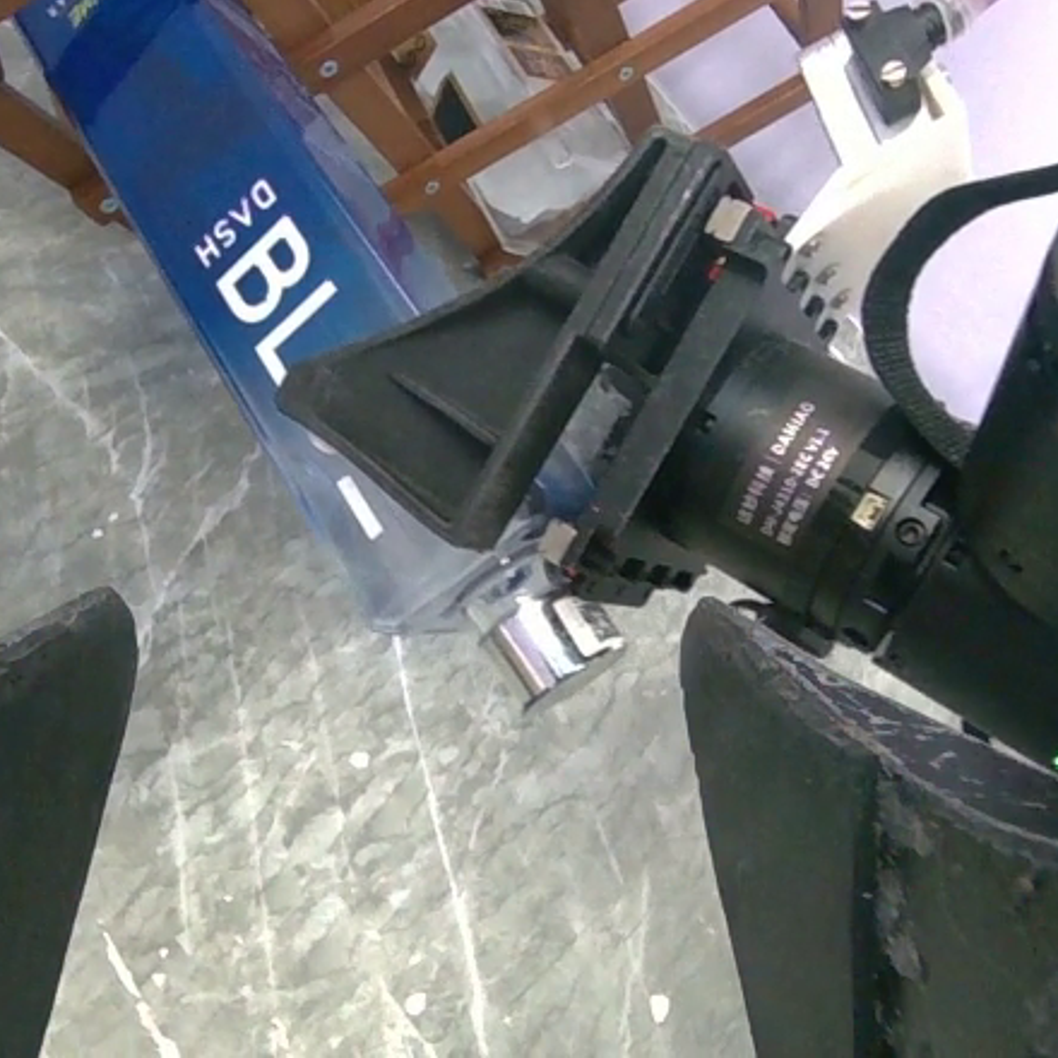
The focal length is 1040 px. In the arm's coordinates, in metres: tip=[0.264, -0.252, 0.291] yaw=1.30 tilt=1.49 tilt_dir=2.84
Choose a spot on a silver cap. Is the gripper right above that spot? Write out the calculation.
Silver cap: at (559, 643)
Spot straight below the gripper: (125, 950)
Offset right in the picture ≈ 0.069 m
Offset up in the picture ≈ 0.044 m
Picture right, in the arm's axes = (cos(yaw), sin(yaw)) = (cos(1.30), sin(1.30)) = (0.267, 0.964)
Picture up, in the arm's axes = (-sin(yaw), cos(yaw)) = (-0.964, 0.267)
Move = offset right × picture right + offset up × picture up = 0.069 × (0.267, 0.964) + 0.044 × (-0.964, 0.267) = (-0.024, 0.078) m
New position = tip + move = (0.264, -0.252) + (-0.024, 0.078) = (0.240, -0.174) m
Distance to move = √((-0.024)² + 0.078²) = 0.082 m
Lined up (within 0.02 m)? 0.082 ≥ 0.02, so no
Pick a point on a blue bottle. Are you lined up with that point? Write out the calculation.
Blue bottle: at (296, 265)
Spot straight below the gripper: (125, 950)
Offset right in the picture ≈ -0.008 m (as if seen from straight overhead; perspective puts the point's pixel right of the landing spot)
Offset up in the picture ≈ 0.142 m
Picture right, in the arm's axes = (cos(yaw), sin(yaw)) = (cos(1.30), sin(1.30)) = (0.267, 0.964)
Picture up, in the arm's axes = (-sin(yaw), cos(yaw)) = (-0.964, 0.267)
Move = offset right × picture right + offset up × picture up = -0.008 × (0.267, 0.964) + 0.142 × (-0.964, 0.267) = (-0.139, 0.030) m
New position = tip + move = (0.264, -0.252) + (-0.139, 0.030) = (0.125, -0.222) m
Distance to move = √((-0.139)² + 0.030²) = 0.142 m
Lined up (within 0.02 m)? 0.142 ≥ 0.02, so no
